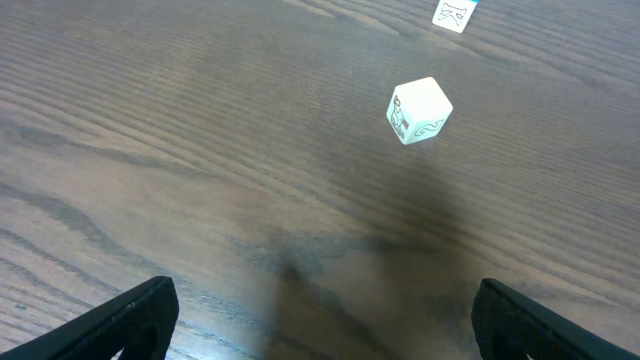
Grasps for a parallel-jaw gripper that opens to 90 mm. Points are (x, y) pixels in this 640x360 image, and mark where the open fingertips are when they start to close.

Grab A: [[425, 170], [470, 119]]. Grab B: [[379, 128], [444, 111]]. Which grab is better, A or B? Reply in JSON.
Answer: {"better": "B", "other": "slips"}

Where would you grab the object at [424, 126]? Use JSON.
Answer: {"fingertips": [[388, 82], [439, 162]]}

